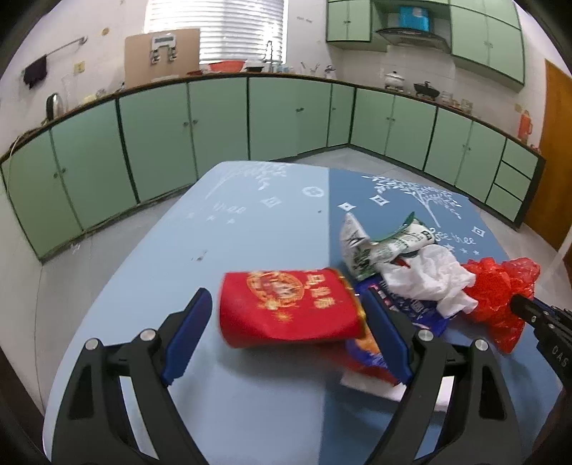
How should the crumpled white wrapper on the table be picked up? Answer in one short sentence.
Pinch it gently by a raised fold and lift it straight up.
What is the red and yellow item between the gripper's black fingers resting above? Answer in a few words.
The blue table
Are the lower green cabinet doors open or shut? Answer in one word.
Shut
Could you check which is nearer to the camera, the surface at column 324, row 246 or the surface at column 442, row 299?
Pretty sure it's the surface at column 442, row 299.
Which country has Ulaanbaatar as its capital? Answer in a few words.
Mongolia
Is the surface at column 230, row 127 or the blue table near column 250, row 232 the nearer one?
The blue table near column 250, row 232, I think.
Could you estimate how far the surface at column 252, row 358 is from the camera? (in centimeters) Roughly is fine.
Roughly 14 centimetres from the viewpoint.
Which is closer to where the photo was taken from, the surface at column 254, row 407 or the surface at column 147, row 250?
It looks like the surface at column 254, row 407 is nearer.
